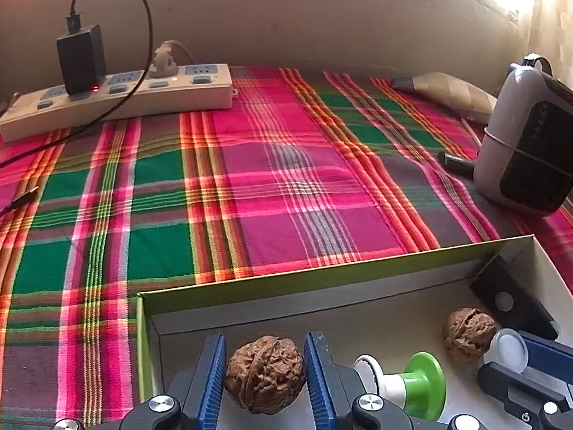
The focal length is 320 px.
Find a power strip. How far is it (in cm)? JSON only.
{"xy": [170, 97], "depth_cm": 26.2}
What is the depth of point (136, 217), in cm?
18.5
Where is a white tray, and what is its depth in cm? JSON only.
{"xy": [295, 310], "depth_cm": 14.6}
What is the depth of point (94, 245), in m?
0.17
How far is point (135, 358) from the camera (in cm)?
13.2
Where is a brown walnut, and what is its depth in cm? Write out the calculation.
Pixel: (264, 372)
Edge pixels: (230, 397), (301, 354)
Apparent size = √((301 - 230)² + (397 - 354)²) = 83 px
Real size ≈ 2.9 cm
Distance from the camera = focal length × real size / apparent size = 320 × 2.9 / 83 = 11.2 cm
